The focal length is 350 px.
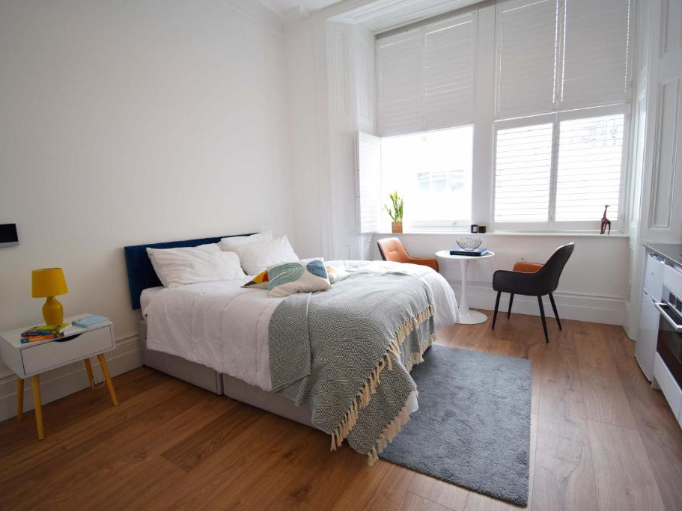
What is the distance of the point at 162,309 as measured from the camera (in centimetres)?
254

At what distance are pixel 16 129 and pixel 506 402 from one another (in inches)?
141

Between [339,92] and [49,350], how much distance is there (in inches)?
150

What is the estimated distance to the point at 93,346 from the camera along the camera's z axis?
2216 millimetres

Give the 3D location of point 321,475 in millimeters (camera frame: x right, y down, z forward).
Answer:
(-94, 1052, 1669)

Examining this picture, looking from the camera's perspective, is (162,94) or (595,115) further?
(595,115)

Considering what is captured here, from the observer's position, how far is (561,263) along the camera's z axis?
319 centimetres

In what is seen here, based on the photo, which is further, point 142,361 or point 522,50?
point 522,50

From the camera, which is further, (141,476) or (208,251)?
(208,251)

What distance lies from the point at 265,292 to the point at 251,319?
0.37m

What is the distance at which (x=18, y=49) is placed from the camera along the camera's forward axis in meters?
2.22

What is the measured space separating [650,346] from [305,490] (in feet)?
7.87

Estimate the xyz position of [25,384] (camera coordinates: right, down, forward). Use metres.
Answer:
(-2.12, 0.87, 2.32)

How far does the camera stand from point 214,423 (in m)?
2.11

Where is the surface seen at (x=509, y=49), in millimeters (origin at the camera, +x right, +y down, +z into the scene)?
(1878, -2306, 3927)

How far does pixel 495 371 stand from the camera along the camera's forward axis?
2.64 m

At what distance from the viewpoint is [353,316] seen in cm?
182

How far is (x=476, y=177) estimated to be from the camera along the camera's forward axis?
423 centimetres

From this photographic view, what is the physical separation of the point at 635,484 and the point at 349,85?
4.34m

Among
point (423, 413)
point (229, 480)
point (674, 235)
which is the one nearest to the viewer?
point (229, 480)

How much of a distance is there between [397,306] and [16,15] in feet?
9.87

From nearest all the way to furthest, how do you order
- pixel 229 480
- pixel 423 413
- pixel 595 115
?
pixel 229 480, pixel 423 413, pixel 595 115

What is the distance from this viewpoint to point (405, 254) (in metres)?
4.31
